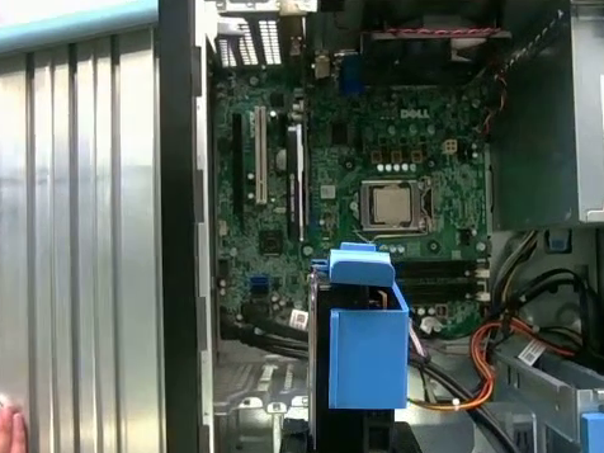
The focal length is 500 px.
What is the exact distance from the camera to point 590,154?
1.020 feet

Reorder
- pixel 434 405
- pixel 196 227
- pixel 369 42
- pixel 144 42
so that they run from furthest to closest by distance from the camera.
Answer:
1. pixel 144 42
2. pixel 434 405
3. pixel 369 42
4. pixel 196 227

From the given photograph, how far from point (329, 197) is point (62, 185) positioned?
247 mm

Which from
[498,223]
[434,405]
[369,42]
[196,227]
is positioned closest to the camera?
[196,227]

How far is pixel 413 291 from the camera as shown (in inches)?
17.35

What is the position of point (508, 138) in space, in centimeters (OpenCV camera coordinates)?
(17.5, -7.4, 42.2)

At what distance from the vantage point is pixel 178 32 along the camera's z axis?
30.3 centimetres

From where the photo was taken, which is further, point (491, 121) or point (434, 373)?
point (491, 121)

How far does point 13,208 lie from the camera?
47.1cm

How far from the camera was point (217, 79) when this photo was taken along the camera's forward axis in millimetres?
457

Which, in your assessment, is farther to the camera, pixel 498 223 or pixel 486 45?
pixel 498 223

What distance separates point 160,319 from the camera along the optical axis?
463 mm

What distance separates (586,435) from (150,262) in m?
0.369

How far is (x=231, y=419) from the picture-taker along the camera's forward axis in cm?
45.4

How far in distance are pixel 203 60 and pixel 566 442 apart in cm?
33.2

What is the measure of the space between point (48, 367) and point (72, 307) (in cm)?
5.9

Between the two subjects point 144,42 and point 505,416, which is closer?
point 505,416

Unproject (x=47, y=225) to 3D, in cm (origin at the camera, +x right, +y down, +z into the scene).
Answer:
(-23.5, -0.1, 46.9)

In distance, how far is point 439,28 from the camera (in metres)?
0.314

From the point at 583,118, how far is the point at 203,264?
0.833 ft

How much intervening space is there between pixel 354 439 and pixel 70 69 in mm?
466

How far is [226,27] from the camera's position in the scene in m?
0.352

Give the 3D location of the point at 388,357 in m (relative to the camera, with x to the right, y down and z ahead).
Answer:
(0.021, 0.032, 0.122)
